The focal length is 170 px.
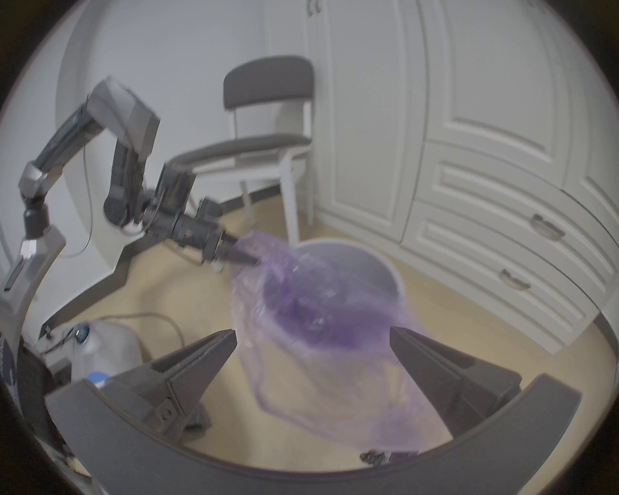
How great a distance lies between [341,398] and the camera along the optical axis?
0.280 m

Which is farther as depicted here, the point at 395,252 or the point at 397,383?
the point at 395,252

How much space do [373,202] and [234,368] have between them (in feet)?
2.254

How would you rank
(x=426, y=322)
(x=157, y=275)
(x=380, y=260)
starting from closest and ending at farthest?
(x=380, y=260), (x=426, y=322), (x=157, y=275)

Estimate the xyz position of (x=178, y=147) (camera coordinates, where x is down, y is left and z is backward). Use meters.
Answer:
(-0.558, 0.726, -0.688)

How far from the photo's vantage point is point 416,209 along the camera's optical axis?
475mm

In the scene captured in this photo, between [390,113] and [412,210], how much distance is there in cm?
31.4

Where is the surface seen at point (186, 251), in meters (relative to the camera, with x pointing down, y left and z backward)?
(0.020, 0.645, -0.753)

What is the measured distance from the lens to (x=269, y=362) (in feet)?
1.173

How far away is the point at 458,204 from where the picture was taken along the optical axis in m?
0.364

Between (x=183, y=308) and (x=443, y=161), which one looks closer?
(x=443, y=161)

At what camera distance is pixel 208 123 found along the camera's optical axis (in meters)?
0.721

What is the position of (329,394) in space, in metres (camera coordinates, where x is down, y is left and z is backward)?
(0.318, -0.045, -0.289)

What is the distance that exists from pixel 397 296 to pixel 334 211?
0.612 meters

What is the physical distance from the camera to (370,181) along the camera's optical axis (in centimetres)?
56.4

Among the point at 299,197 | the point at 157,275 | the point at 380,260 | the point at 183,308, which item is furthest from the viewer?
the point at 299,197

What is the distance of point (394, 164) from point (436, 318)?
0.496m

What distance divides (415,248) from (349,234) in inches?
12.54

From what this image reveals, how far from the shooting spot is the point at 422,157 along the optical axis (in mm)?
386

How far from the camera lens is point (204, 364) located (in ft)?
0.185

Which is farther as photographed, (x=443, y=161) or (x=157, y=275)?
(x=157, y=275)

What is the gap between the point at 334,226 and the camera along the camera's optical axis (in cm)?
83.8

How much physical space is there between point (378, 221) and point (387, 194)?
4.57 inches
